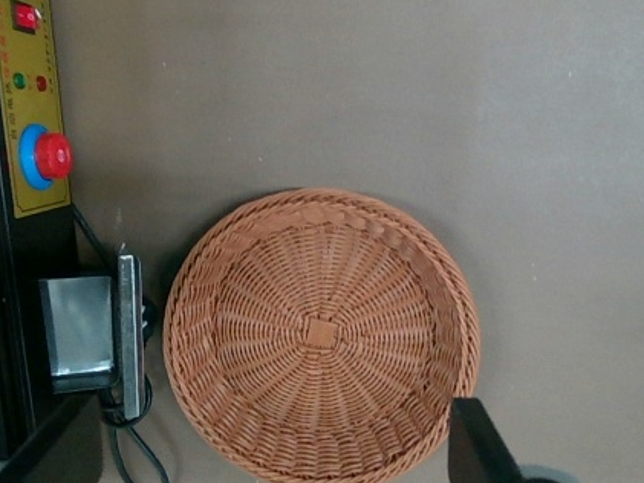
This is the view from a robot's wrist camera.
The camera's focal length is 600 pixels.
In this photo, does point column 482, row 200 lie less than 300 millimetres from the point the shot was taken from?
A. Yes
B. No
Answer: B
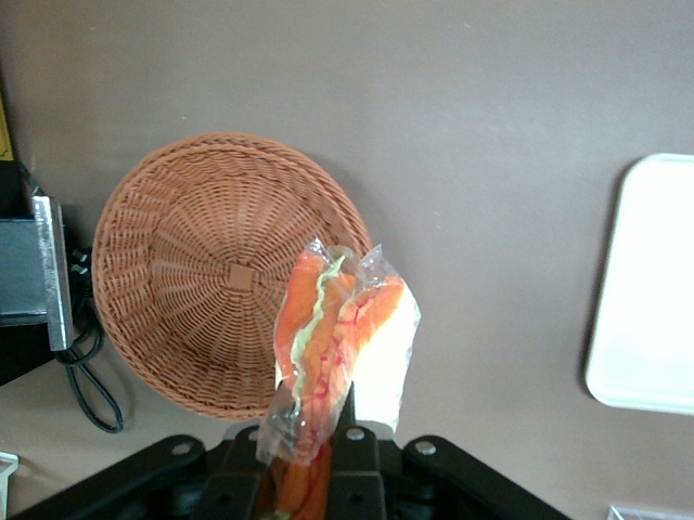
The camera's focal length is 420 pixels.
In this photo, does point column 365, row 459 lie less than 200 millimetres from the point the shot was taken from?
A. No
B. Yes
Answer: B
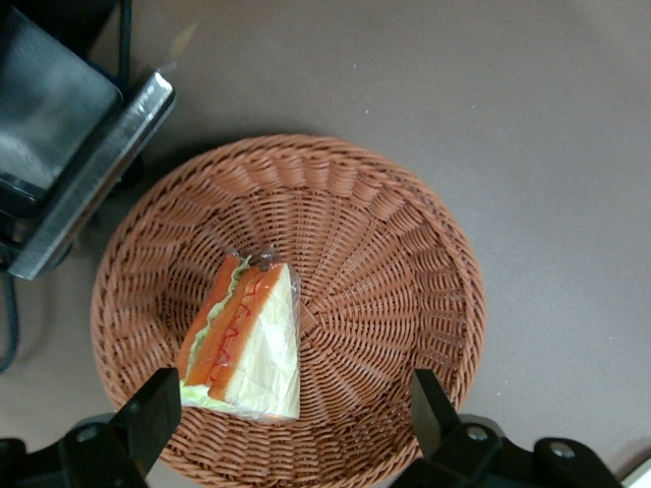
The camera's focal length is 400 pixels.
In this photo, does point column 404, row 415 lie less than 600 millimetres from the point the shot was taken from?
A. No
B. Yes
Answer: B
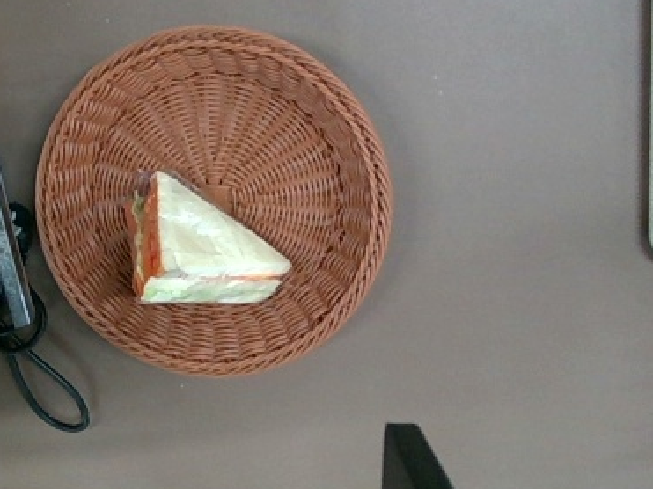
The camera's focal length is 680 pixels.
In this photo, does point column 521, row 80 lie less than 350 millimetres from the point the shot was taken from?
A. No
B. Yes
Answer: A
